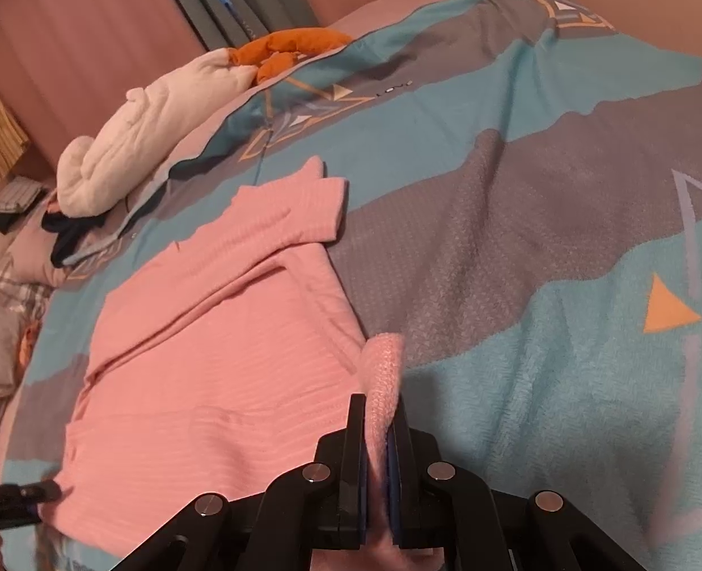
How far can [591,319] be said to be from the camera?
0.12m

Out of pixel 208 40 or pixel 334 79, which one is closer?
pixel 334 79

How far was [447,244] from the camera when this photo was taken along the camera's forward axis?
0.18m

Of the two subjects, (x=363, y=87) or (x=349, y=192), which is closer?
(x=349, y=192)

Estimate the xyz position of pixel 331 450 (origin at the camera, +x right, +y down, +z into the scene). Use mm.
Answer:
(-6, 43, 85)

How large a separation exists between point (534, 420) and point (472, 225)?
0.12 m

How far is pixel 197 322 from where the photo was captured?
27.1 cm

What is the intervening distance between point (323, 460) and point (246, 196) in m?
0.36

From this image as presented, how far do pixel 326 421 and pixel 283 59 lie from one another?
780 millimetres

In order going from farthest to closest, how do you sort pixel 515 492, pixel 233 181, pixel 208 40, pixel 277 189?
pixel 208 40 → pixel 233 181 → pixel 277 189 → pixel 515 492

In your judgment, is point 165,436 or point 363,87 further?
point 363,87

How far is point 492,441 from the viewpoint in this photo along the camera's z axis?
11.4 centimetres

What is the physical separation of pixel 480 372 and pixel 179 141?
2.446ft

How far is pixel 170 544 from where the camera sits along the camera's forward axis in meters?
0.05

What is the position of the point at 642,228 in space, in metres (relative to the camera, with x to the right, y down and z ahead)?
(0.157, -0.035, 0.140)

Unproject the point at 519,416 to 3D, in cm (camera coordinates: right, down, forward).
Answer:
(6.3, 4.9, 11.5)

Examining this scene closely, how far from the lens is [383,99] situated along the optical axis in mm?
442

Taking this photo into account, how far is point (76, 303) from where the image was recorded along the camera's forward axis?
0.56 meters

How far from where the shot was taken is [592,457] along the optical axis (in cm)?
9.3

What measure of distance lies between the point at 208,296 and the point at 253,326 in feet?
0.23

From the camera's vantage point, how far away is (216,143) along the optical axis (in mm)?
573

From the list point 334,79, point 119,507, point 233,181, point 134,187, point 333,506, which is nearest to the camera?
point 333,506

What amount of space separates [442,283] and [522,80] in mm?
297
